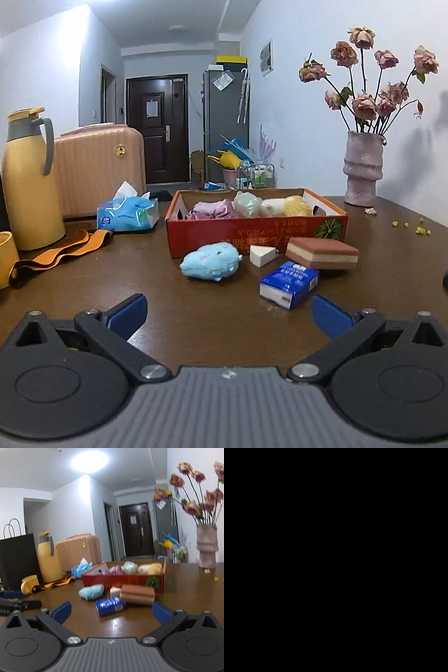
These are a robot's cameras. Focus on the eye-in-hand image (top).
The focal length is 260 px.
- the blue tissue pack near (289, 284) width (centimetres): 6.3
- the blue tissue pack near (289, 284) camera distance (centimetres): 32.3
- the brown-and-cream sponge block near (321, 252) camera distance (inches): 14.0
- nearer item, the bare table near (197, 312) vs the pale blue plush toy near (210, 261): bare table
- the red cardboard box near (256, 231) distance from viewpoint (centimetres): 43.9
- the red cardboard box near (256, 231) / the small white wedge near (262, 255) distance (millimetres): 47
